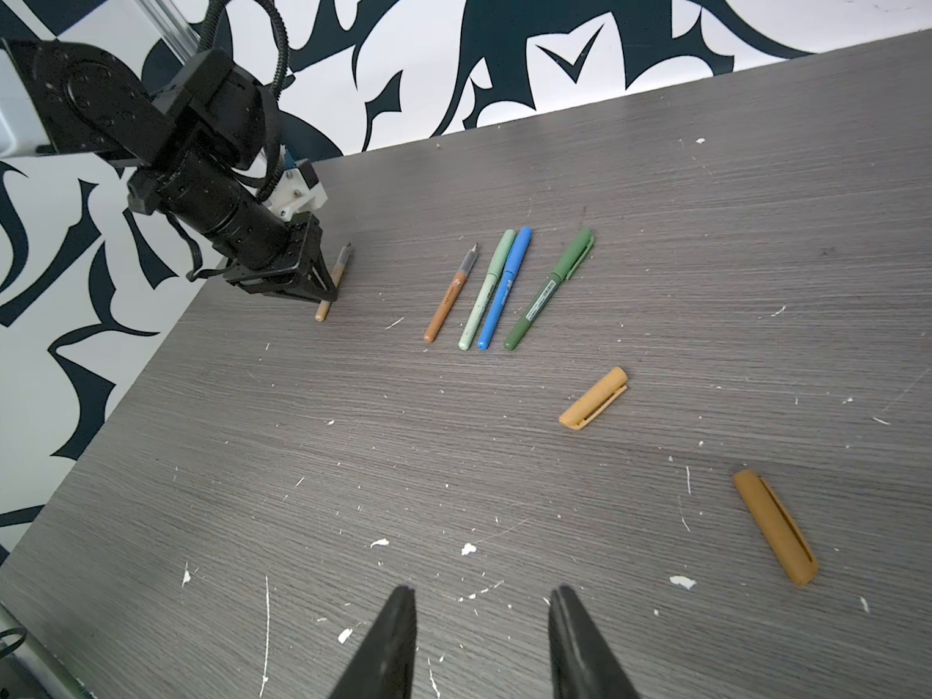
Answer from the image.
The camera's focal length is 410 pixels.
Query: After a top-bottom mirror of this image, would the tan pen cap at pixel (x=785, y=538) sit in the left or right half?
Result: Right.
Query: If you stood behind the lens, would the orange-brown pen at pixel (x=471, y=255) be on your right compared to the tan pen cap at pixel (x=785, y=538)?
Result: No.
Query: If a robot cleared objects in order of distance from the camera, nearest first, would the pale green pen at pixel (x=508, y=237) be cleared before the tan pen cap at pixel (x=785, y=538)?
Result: No.
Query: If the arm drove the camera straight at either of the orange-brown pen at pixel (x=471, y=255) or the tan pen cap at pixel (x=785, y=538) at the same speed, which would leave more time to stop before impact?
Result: The orange-brown pen.
